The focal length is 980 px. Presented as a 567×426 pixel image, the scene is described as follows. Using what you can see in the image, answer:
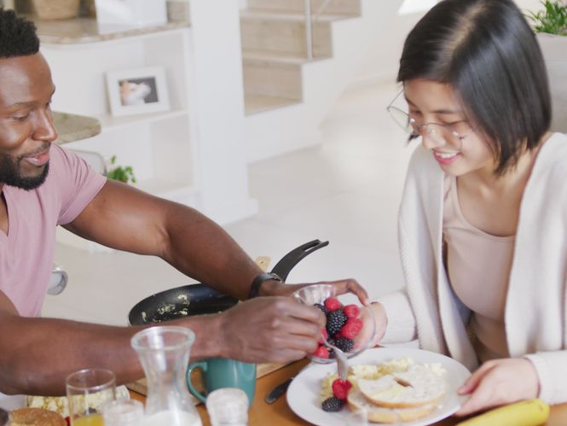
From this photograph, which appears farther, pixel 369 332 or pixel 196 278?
pixel 196 278

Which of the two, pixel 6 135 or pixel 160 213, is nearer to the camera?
pixel 6 135

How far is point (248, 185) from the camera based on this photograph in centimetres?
535

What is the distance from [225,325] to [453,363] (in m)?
0.36

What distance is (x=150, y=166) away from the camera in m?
4.88

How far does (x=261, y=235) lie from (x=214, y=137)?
535 millimetres

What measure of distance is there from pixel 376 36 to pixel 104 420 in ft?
18.5

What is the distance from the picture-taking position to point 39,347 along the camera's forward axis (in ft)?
4.40

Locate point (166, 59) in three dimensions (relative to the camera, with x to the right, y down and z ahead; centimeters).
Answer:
(-55, -73, 463)

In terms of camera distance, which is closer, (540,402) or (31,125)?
(540,402)

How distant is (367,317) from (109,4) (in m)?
3.19

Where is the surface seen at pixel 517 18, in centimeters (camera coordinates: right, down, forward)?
(35, -30, 150)

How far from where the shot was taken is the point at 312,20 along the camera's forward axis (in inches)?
252

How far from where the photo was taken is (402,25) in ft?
27.2

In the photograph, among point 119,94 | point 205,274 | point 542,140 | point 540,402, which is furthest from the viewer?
point 119,94

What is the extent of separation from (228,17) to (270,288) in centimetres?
313

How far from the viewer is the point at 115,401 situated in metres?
1.13

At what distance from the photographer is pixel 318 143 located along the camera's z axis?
6.27 metres

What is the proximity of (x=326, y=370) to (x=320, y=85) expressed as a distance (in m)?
4.87

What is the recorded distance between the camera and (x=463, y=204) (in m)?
1.70

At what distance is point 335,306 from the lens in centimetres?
144

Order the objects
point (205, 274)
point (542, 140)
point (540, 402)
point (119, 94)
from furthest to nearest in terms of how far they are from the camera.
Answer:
point (119, 94) → point (205, 274) → point (542, 140) → point (540, 402)

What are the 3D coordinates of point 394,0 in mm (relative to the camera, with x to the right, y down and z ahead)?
(741, -1421, 6577)
